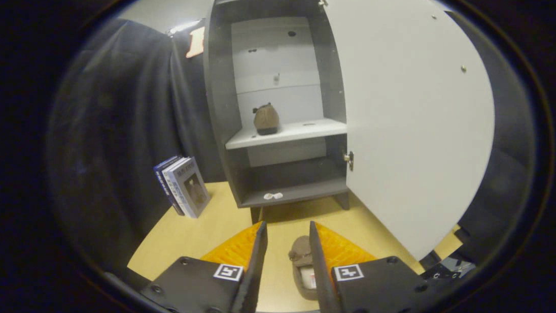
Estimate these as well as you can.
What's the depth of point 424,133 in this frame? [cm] 17.7
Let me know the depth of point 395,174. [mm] 262
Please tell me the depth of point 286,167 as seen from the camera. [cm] 69.7
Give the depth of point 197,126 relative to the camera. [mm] 826
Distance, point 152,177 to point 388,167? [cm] 98.5
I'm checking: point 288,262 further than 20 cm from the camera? yes
